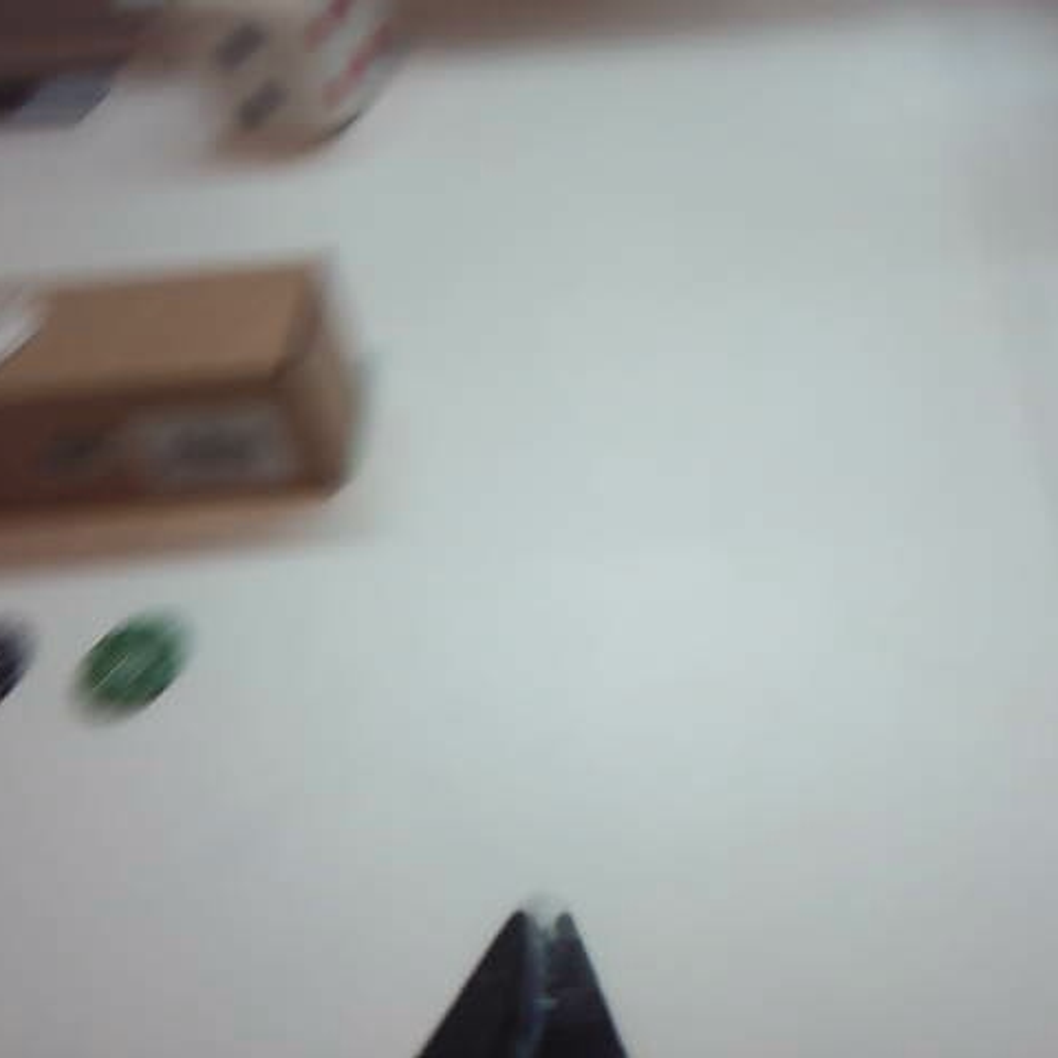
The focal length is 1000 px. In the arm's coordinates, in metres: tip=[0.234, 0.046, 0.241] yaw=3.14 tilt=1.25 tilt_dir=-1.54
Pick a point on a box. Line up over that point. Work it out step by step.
Box: pixel (126, 408)
Spot straight below the gripper: below the picture
Error right in the picture ≈ -0.211 m
Error up in the picture ≈ 0.249 m
Picture right, in the arm's axes = (cos(yaw), sin(yaw)) = (cos(3.14), sin(3.14)) = (-1.000, 0.002)
Picture up, in the arm's axes = (-sin(yaw), cos(yaw)) = (-0.002, -1.000)
Move = error right × picture right + error up × picture up = -0.211 × (-1.000, 0.002) + 0.249 × (-0.002, -1.000) = (0.211, -0.249) m
Goal = tip + move = (0.234, 0.046) + (0.211, -0.249) = (0.445, -0.203) m
Length of the move = √(0.211² + (-0.249)²) = 0.326 m
Lined up before the move (within 0.02 m)? 0.326 ≥ 0.02, so no
